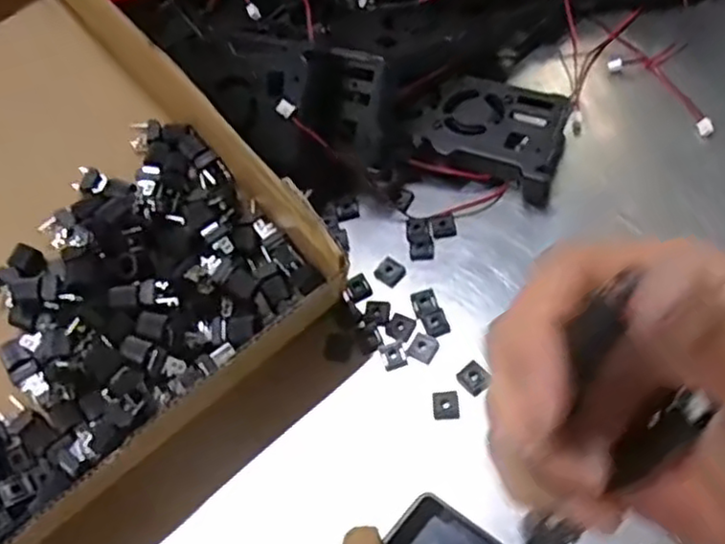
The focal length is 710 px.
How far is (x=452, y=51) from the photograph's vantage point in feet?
1.477

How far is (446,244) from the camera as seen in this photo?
1.291 feet

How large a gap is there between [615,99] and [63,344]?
0.343 metres

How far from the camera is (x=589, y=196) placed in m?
0.398

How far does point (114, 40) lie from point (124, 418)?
0.214m

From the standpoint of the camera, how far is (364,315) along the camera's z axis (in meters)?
0.377

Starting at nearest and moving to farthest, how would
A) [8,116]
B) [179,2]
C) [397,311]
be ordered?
[397,311] → [179,2] → [8,116]

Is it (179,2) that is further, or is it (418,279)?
(179,2)

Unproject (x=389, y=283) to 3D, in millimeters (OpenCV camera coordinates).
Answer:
(15, 6, 385)

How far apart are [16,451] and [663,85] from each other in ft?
1.362

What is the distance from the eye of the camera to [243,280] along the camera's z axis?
1.191 ft

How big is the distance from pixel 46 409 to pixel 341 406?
5.62 inches

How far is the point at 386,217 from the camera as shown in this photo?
408 mm

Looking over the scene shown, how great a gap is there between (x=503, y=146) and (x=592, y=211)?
6.2 centimetres

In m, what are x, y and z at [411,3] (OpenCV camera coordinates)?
(0.031, -0.171, 0.449)

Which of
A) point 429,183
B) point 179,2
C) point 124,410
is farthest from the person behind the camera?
point 179,2

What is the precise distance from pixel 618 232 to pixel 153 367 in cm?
25.2

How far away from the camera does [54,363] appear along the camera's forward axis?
340 mm

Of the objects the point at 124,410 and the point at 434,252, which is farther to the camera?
the point at 434,252

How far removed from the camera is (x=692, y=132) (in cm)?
40.3

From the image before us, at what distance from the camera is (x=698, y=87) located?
425 millimetres

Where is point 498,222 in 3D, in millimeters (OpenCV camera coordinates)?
(78, -28, 400)
